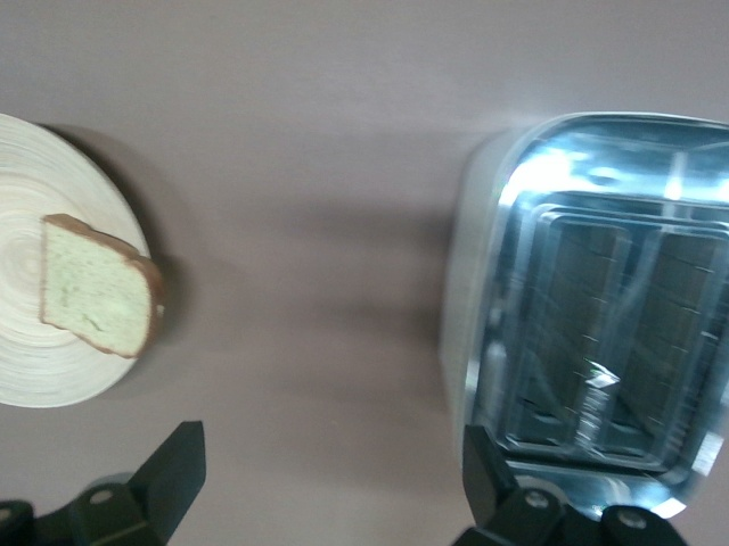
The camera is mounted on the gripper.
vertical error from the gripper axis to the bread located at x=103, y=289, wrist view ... up 0.016 metres
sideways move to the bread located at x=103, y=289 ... left 0.240 metres
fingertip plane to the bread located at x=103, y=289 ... 0.261 metres
